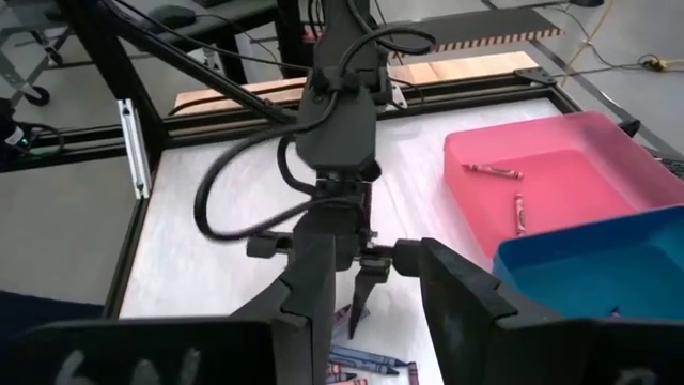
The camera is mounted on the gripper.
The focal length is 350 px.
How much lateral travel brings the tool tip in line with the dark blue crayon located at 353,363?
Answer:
Left 3 mm.
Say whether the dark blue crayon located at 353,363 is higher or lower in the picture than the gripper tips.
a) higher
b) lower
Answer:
b
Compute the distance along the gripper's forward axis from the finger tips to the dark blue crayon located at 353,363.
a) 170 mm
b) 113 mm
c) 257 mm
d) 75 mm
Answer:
a
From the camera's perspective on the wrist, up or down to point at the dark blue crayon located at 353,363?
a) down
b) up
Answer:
a
